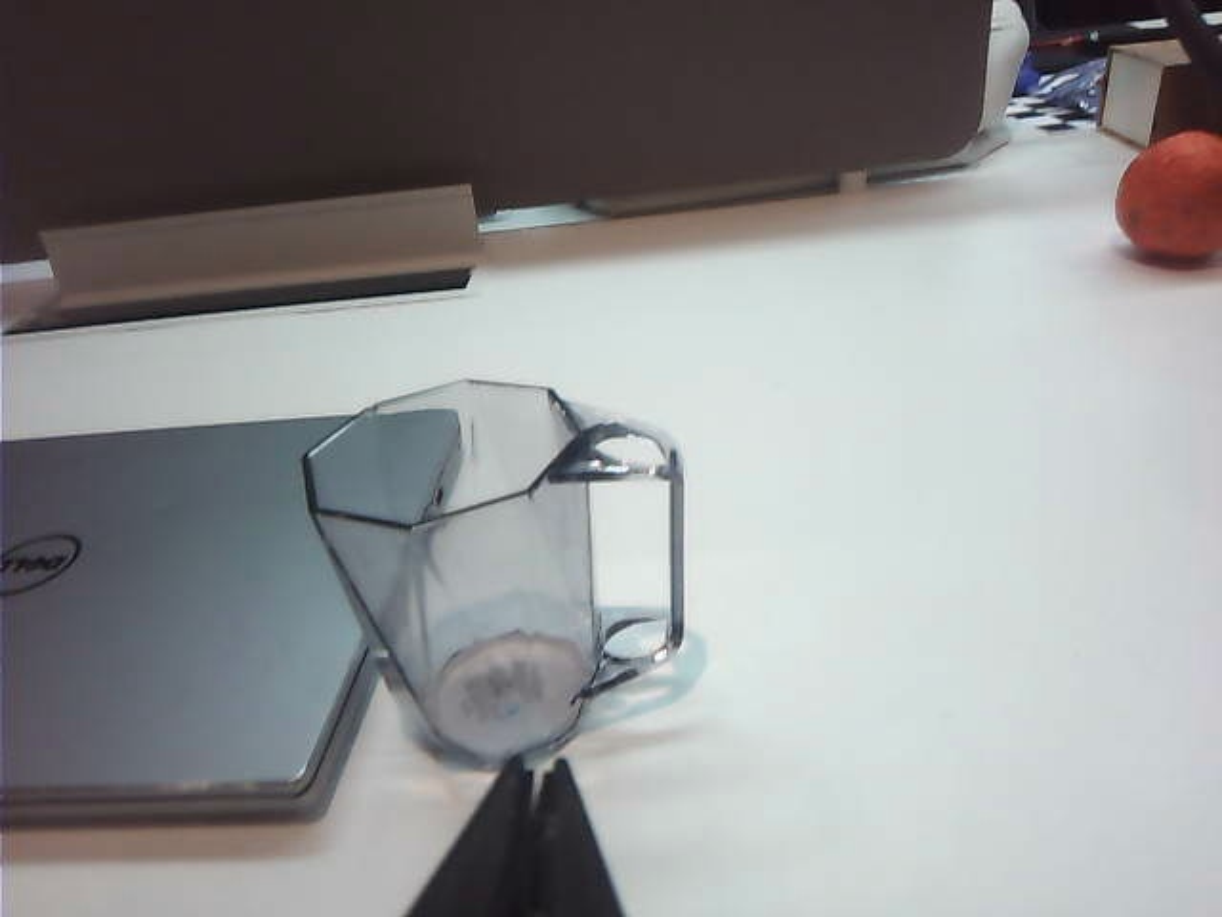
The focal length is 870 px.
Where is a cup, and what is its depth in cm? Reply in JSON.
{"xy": [520, 629], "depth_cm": 25.2}
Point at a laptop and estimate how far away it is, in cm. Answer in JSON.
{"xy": [188, 669], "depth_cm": 30.5}
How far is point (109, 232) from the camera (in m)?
0.73
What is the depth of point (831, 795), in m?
0.26
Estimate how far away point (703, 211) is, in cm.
76.2
